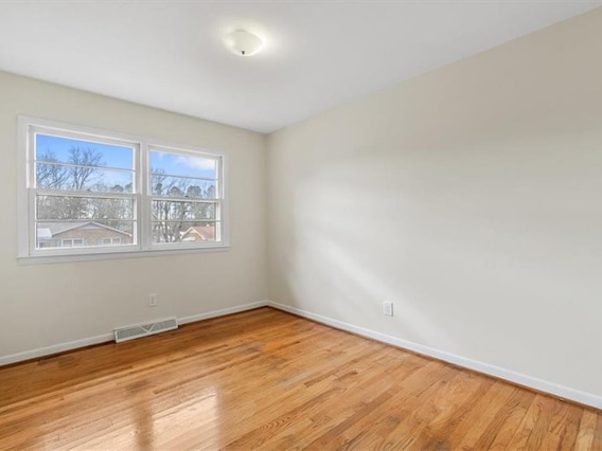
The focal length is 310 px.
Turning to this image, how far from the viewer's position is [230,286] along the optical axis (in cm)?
406

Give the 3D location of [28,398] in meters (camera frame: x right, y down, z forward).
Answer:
(-1.85, 1.17, 2.04)

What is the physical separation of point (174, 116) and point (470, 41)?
118 inches

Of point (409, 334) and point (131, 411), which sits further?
point (409, 334)

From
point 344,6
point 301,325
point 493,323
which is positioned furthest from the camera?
point 301,325

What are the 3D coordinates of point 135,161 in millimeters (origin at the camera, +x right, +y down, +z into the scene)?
(-1815, -701, 3316)

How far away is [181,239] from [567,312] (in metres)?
3.60

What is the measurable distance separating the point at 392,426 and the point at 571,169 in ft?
6.48

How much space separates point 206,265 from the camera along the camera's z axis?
383 cm

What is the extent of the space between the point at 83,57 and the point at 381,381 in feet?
11.0

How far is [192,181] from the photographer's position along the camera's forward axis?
12.6 feet

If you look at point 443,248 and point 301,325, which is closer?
point 443,248

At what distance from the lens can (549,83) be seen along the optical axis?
2.13 m

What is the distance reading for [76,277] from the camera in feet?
9.42

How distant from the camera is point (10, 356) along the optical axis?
2534 millimetres

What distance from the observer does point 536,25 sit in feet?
6.96

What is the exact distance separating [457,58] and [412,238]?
4.99 feet

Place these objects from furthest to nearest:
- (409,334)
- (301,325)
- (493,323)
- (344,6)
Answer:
(301,325) > (409,334) > (493,323) > (344,6)

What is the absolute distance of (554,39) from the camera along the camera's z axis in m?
2.11

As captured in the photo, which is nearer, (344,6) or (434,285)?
(344,6)

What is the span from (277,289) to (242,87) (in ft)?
8.65

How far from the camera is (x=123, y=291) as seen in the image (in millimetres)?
3167

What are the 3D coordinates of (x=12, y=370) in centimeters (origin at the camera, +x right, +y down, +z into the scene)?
(-235, 117, 244)
